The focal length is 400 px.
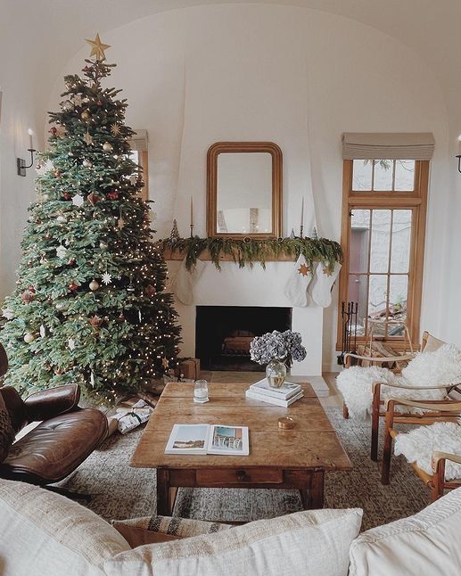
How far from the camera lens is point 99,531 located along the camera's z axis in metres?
0.89

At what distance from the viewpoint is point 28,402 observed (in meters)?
2.52

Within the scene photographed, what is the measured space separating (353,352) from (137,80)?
3834mm

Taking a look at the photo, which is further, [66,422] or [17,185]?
[17,185]

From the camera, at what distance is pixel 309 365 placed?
170 inches

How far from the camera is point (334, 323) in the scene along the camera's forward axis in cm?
459

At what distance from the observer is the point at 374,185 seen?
173 inches

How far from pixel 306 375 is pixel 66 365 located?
8.01ft

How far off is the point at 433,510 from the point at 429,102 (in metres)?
4.40

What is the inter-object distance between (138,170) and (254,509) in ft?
8.52

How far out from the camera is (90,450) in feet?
7.30

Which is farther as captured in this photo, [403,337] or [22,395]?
[403,337]

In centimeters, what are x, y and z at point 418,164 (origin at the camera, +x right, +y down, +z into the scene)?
(208, -137, 437)

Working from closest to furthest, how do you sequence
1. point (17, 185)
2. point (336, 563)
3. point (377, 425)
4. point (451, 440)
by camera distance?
1. point (336, 563)
2. point (451, 440)
3. point (377, 425)
4. point (17, 185)

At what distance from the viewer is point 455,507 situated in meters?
0.94

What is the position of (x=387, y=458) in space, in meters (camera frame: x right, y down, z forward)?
(0.93, 1.01, 2.40)

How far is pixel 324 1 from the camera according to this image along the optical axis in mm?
3790

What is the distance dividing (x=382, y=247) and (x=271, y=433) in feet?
10.2

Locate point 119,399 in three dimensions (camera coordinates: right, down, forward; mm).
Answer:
(-899, 900, 3297)

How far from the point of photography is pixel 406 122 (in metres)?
4.21

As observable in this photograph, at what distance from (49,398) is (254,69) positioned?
3.68 metres

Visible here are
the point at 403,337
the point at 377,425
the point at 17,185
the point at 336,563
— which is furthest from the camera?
the point at 403,337

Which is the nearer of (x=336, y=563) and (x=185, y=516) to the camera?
(x=336, y=563)
